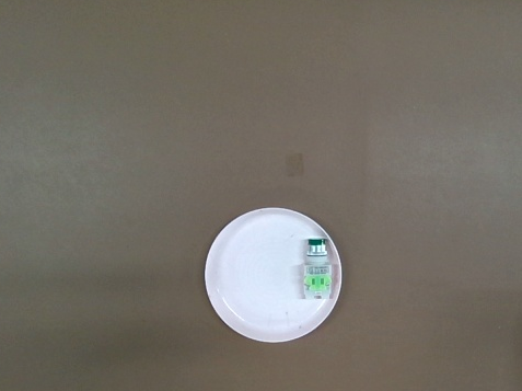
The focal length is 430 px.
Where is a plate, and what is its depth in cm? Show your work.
Location: (254, 279)
Opposite edges: (205, 275), (341, 275)
Apparent size = 341 - 205 = 136 px
Actual size ≈ 18.6 cm
Distance from the camera = focal length * actual size / apparent size = 430 * 18.6 / 136 = 58.8 cm
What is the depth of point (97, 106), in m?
0.551
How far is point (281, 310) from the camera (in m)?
0.597
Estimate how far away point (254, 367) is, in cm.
60.4
